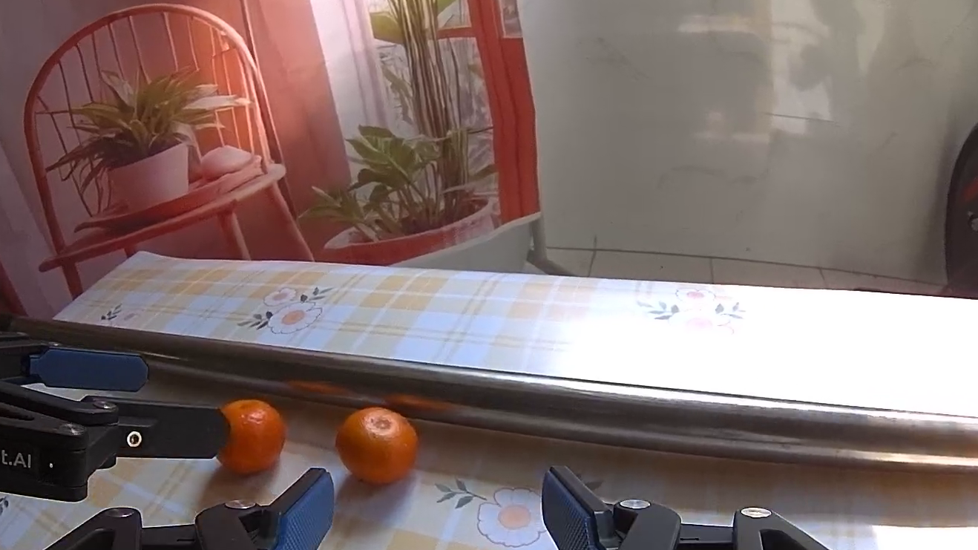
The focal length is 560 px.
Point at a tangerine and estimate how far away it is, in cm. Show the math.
Position in the image: (375, 440)
Edges: (338, 432), (414, 458)
Apparent span = sqrt((414 - 338)^2 + (458 - 432)^2) = 80 px
Physical span ≈ 3.5 cm
Distance from the camera = focal length * physical span / apparent span = 560 * 3.5 / 80 = 24.5 cm
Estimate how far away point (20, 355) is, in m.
0.181
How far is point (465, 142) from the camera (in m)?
0.987
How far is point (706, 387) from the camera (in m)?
0.256
